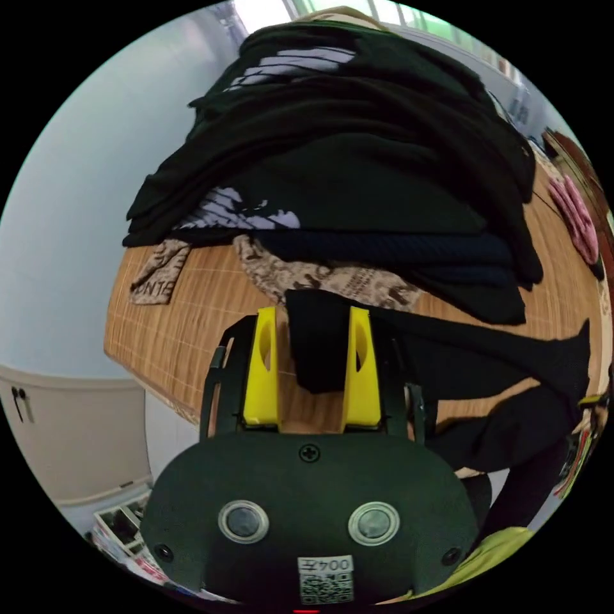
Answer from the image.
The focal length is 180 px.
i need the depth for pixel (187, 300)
That's 27.8 cm.
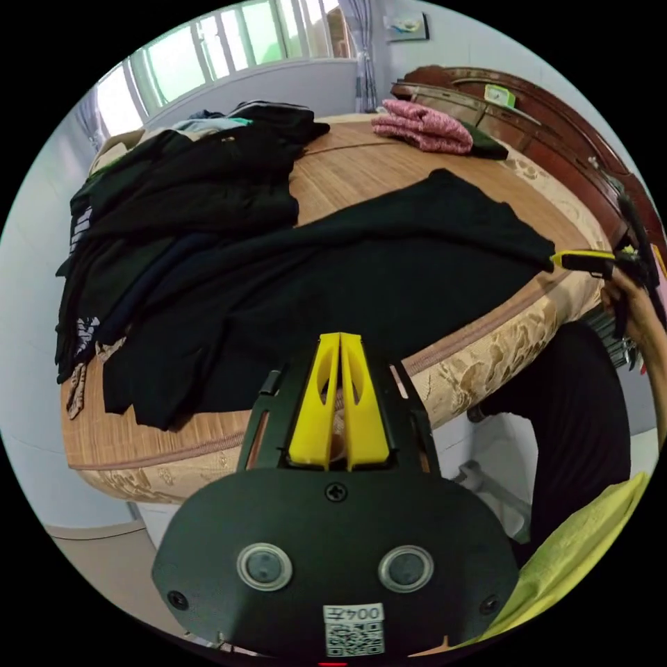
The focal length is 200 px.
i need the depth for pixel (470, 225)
That's 27.3 cm.
